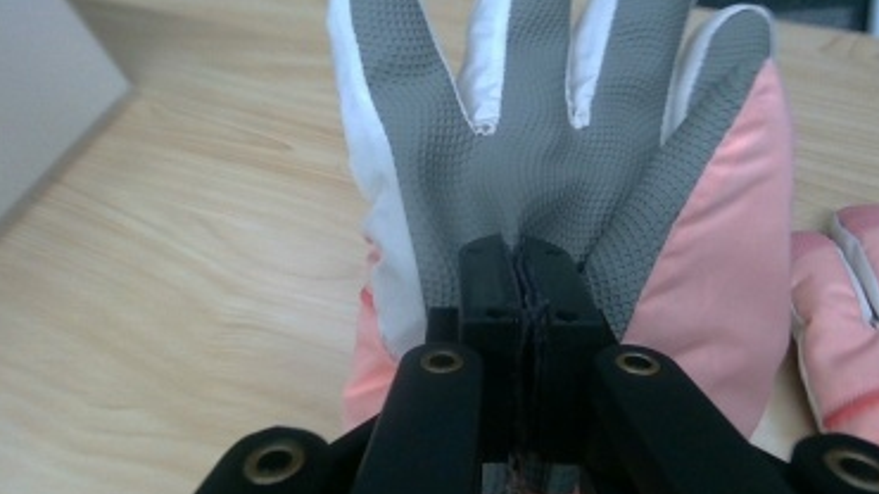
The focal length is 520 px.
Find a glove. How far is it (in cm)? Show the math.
Location: (599, 146)
Opposite edges: (371, 204), (789, 204)
Span in the image = 789 − 371 = 418 px
Actual span ≈ 10.0 cm
Distance from the camera = focal length × actual span ÷ span in the image = 520 × 10.0 ÷ 418 = 12.4 cm
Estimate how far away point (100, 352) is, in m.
0.235
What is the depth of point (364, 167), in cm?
12.9
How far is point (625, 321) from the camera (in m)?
0.114
